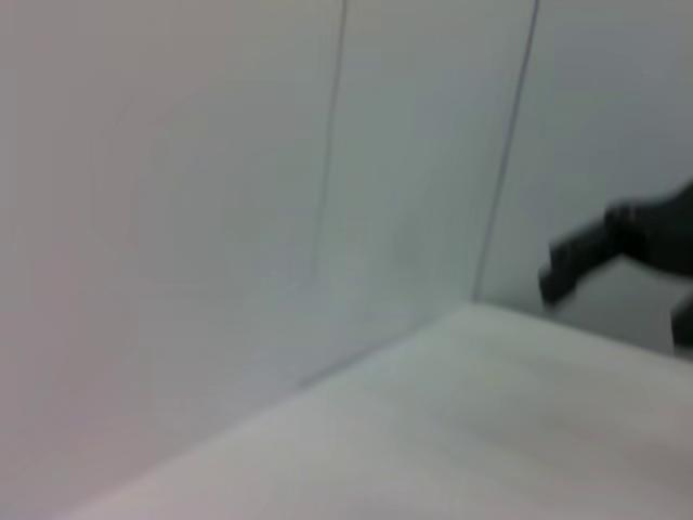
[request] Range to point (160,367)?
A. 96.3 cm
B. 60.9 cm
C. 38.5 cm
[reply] C
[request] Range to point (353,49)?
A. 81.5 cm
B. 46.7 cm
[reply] B
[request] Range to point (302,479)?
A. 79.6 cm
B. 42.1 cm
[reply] B
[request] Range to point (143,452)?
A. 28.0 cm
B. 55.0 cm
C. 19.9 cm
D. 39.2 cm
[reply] D
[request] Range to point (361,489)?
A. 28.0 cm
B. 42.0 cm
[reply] B
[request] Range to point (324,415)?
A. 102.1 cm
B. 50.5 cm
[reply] B
